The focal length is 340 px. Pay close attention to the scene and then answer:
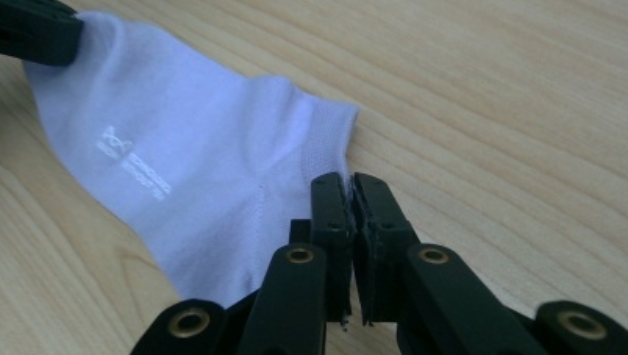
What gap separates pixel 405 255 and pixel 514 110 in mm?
101

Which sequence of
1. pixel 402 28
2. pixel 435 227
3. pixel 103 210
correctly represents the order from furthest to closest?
pixel 402 28 > pixel 103 210 > pixel 435 227

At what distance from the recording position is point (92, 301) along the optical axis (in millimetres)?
124

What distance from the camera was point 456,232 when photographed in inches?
4.68

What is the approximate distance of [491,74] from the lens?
0.478ft

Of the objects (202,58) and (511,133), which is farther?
(202,58)

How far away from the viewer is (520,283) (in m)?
0.109

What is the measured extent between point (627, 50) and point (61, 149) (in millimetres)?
250

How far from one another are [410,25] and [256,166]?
4.17 inches

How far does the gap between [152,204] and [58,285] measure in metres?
0.050

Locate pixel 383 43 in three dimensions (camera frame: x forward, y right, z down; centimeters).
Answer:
(16.1, 3.3, -6.4)

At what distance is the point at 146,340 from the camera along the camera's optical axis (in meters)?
0.052

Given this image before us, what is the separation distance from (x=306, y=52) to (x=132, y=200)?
102mm

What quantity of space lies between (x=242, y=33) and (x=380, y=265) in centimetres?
14.8

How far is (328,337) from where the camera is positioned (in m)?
0.109

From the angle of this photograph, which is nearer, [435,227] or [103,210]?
[435,227]

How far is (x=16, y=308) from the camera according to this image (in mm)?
127

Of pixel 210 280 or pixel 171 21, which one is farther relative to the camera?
pixel 171 21

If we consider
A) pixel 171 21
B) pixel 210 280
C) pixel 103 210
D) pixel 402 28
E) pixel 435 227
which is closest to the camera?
pixel 210 280

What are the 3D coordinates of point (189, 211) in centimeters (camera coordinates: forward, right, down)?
(11.4, -4.2, 1.2)

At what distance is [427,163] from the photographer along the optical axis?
0.432 feet

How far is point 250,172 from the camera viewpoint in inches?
4.65

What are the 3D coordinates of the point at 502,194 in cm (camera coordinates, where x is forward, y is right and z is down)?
(12.3, 6.9, 0.6)
